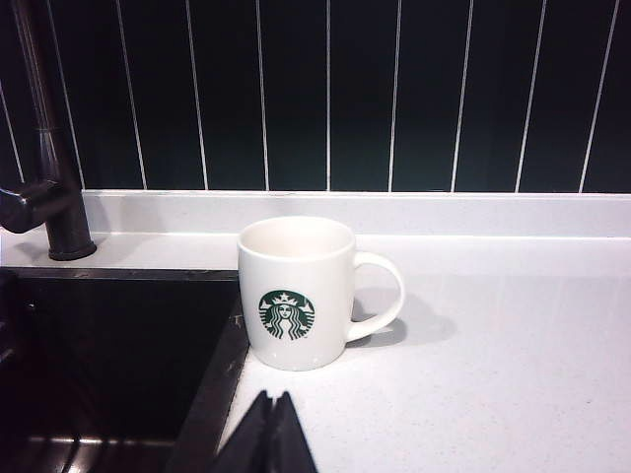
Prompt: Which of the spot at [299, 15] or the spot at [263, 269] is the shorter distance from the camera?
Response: the spot at [263, 269]

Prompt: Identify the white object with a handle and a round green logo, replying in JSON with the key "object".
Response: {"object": "mug"}

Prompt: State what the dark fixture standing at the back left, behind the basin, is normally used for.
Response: It is a faucet, used for running water into the sink.

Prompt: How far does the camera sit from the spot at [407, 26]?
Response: approx. 19.5 in

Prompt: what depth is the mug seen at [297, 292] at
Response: approx. 11.5 in

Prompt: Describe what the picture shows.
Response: A white mug with a green Starbucks logo sits on a white countertop beside a black sink and dark faucet, in front of dark wall tiles with light grout lines, with the dark tips of a gripper at the bottom edge.

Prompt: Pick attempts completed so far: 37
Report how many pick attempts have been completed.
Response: 37 pick attempts

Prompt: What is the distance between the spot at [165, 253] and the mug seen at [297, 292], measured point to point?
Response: approx. 11.2 in

